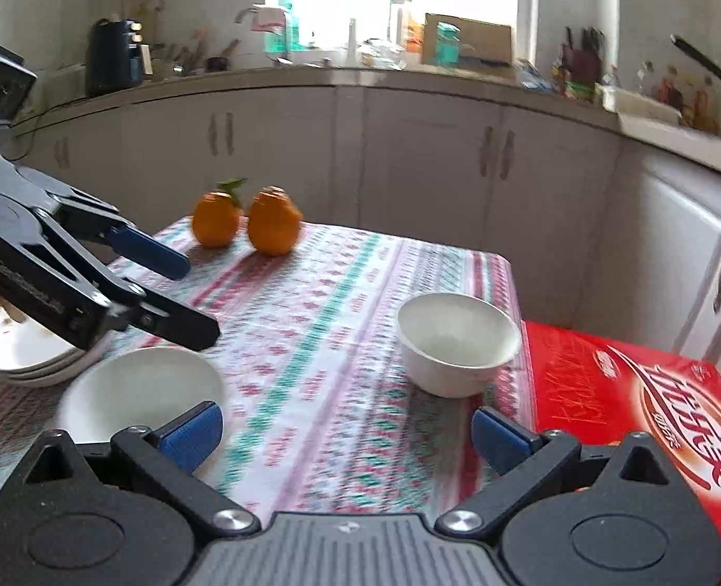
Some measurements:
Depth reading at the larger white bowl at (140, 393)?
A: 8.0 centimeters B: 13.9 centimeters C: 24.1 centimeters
C
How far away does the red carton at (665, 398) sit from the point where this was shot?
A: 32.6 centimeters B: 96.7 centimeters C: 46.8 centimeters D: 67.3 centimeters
A
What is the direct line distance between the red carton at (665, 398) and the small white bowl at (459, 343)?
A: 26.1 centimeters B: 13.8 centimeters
A
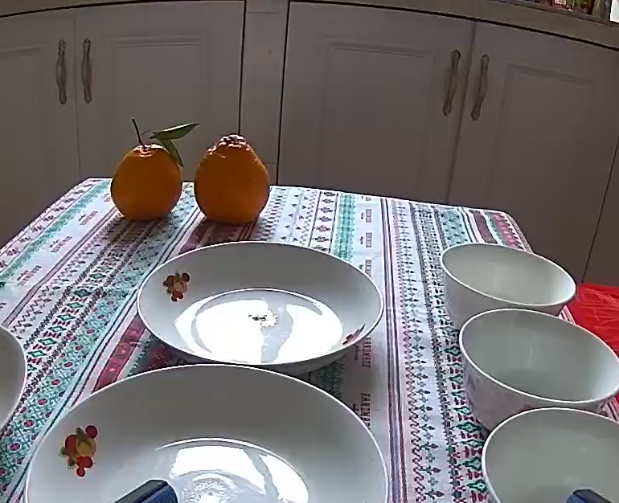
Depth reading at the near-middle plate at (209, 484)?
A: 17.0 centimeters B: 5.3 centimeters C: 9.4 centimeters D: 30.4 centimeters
D
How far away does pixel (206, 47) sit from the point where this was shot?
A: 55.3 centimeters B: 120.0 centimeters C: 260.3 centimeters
B
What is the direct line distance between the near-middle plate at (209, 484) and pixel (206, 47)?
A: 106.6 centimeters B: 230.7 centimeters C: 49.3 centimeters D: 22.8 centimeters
A
